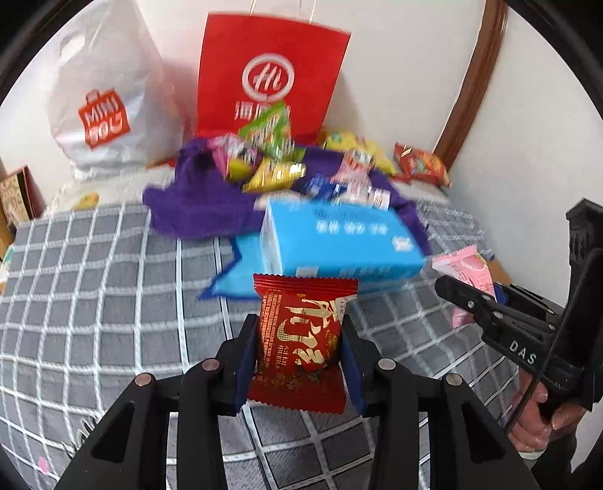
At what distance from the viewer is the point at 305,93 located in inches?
12.44

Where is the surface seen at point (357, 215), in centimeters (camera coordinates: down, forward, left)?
(-4.8, 22.8, -6.1)

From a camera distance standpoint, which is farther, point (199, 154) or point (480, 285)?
point (199, 154)

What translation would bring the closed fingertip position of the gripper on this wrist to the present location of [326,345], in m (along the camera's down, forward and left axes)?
(0.003, -0.032, -0.013)

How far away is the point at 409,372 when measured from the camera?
0.222 feet

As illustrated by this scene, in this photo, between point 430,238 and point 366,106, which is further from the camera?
point 366,106

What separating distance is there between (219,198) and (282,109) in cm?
13.9

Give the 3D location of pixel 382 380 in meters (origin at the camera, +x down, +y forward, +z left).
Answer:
(0.041, 0.068, -0.029)

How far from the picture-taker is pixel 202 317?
18.5 centimetres

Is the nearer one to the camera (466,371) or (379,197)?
(466,371)

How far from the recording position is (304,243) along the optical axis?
0.621 feet

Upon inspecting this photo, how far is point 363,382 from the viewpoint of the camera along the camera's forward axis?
0.068m

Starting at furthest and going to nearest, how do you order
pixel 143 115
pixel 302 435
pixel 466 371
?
1. pixel 143 115
2. pixel 466 371
3. pixel 302 435

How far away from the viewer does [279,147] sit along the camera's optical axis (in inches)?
9.81

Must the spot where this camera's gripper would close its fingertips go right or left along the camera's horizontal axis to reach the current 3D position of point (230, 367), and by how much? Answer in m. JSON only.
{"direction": "left", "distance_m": 0.024}

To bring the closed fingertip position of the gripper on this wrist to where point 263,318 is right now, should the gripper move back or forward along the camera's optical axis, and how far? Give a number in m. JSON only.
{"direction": "back", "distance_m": 0.026}

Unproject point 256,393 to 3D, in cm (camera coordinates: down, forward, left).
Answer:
(6.2, 9.6, 2.0)

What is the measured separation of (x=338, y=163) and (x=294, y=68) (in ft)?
0.652

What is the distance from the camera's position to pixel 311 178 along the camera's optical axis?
32.5 centimetres

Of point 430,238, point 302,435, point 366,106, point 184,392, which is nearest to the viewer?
point 184,392

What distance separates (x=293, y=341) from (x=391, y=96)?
0.625 meters

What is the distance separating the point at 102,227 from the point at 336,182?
0.330 meters

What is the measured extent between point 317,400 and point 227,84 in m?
0.413

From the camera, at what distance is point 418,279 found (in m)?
0.276

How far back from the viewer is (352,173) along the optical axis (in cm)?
35.3

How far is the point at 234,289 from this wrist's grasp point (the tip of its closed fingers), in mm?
100

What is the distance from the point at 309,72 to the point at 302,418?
0.449 metres
